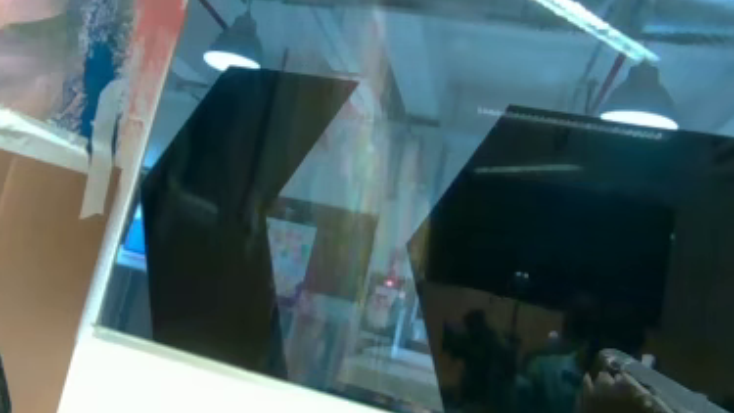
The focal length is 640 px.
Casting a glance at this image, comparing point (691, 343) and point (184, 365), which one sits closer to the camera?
point (691, 343)

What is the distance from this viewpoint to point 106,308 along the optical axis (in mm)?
891

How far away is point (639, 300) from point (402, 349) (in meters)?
0.285

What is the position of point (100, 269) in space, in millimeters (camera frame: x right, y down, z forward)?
(-378, 89, 871)

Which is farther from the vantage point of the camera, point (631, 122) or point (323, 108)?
point (323, 108)

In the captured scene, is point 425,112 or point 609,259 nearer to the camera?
point 609,259

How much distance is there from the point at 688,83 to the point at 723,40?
7.0 centimetres

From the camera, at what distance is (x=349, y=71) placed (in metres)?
0.886

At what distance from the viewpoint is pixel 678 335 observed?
0.788 m

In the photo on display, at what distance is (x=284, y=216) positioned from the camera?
2.872 ft

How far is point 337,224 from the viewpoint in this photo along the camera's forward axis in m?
0.862

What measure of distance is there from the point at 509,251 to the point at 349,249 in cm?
20.3

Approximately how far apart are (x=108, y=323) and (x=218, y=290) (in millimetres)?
172

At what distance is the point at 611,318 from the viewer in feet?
2.622

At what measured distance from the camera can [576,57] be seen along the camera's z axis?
2.769 ft

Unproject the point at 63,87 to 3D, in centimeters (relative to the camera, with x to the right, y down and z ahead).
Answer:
(-36.6, -14.3, 72.1)

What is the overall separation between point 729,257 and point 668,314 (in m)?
0.096

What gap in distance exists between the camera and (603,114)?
32.67 inches

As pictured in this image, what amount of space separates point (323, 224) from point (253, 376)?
21.9cm

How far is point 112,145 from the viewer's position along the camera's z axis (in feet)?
2.755

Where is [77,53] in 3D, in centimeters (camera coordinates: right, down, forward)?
(-35.5, -18.7, 73.2)
